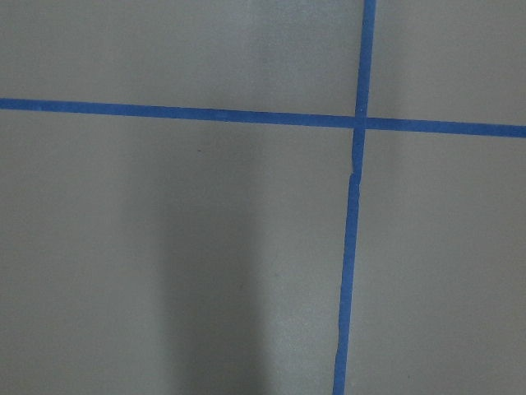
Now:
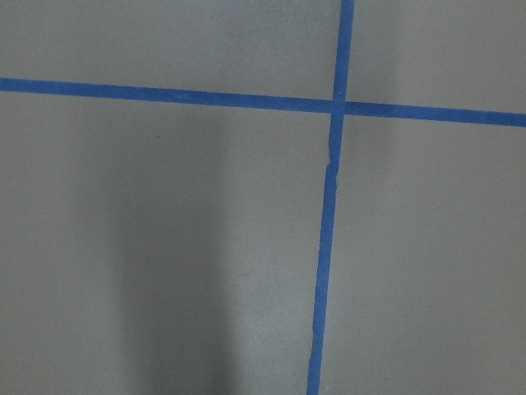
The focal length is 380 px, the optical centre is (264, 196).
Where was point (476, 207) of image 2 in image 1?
[490, 213]
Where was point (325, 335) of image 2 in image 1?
[350, 333]
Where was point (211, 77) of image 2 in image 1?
[246, 98]
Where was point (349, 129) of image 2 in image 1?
[370, 142]
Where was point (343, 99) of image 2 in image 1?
[365, 115]
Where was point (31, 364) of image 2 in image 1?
[82, 355]
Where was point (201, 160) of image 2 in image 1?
[237, 170]
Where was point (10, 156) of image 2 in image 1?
[70, 168]
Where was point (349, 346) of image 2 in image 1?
[373, 343]
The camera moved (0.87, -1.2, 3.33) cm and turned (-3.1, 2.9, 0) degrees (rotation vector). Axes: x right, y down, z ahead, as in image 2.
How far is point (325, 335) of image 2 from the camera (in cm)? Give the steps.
Same point in image 1: (350, 333)
Lens distortion: small
Corrected for the turn = (350, 333) rotated by (3.1, -2.9, 0) degrees = (329, 309)
Shift in y = 309 - 335 = -26 px
Pixels from centre = 309 - 196 = 113 px
Depth = (focal length * move down - pixels from centre * move ahead) / shift = (380 * (-1.2) - 113 * 3.33) / (-26) = (-456 - 376.29) / (-26) = -832.29 / (-26) = 32.0 cm
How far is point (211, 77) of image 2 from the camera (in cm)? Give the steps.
Same point in image 1: (246, 98)
Lens distortion: small
Corrected for the turn = (246, 98) rotated by (3.1, -2.9, 0) degrees = (226, 75)
Shift in x = 226 - 211 = 15 px
Pixels from centre = 226 - 264 = -38 px
Depth = (focal length * move right - pixels from centre * move ahead) / shift = (380 * 0.87 - (-38) * 3.33) / 15 = (330.6 - (-126.54)) / 15 = 457.14 / 15 = 30.5 cm
